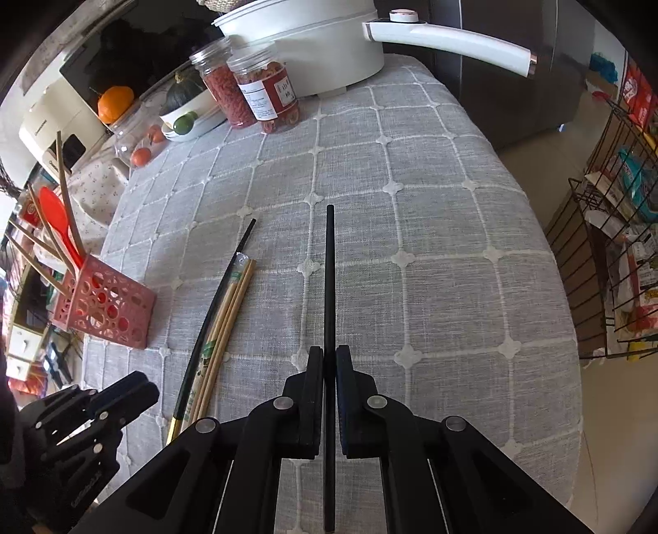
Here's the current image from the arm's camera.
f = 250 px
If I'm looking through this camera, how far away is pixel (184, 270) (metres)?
0.231

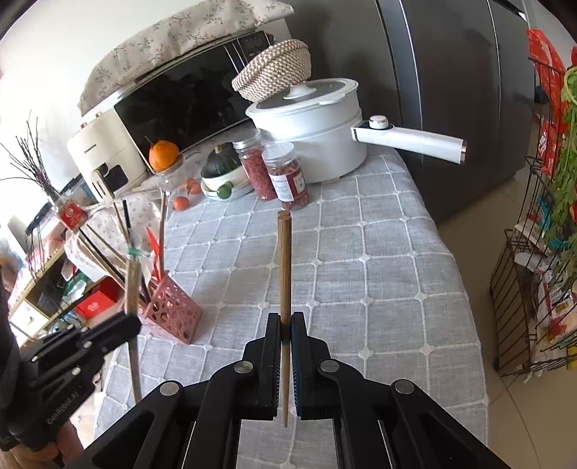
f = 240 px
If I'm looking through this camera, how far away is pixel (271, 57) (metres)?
0.348

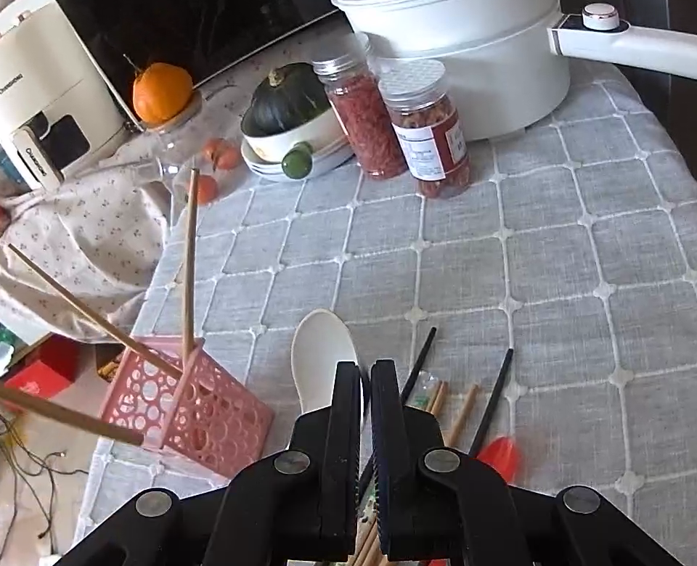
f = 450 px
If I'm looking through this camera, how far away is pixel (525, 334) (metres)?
0.294

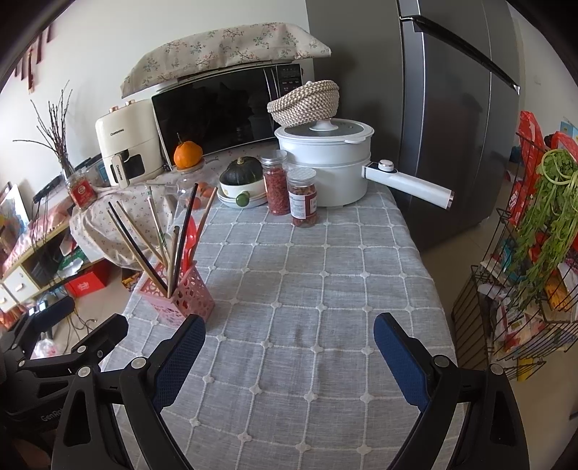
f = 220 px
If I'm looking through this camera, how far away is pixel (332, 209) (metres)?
0.518

